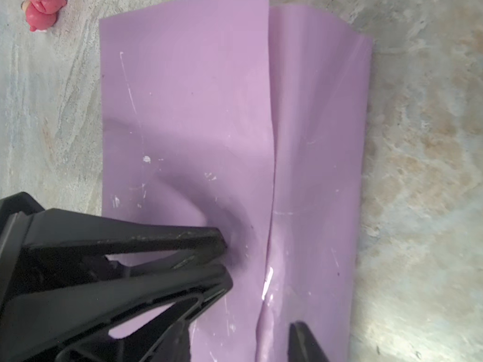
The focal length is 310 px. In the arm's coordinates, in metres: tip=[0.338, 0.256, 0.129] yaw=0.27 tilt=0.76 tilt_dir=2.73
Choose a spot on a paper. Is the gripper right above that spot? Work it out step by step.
Paper: at (217, 144)
Going straight down, the gripper lands at: (307, 283)
Gap right in the picture ~ -0.033 m
Gap up in the picture ~ 0.057 m
Picture right, in the arm's axes = (cos(yaw), sin(yaw)) = (cos(0.27), sin(0.27)) = (0.964, 0.267)
Picture up, in the arm's axes = (-sin(yaw), cos(yaw)) = (-0.267, 0.964)
Move = gap right * picture right + gap up * picture up = -0.033 * (0.964, 0.267) + 0.057 * (-0.267, 0.964) = (-0.047, 0.046) m
Target = tip + move = (0.338, 0.256) + (-0.047, 0.046) = (0.291, 0.302) m
Length of the move = sqrt((-0.047)**2 + 0.046**2) = 0.066 m
Lined up (within 0.02 m)? 0.066 >= 0.02, so no
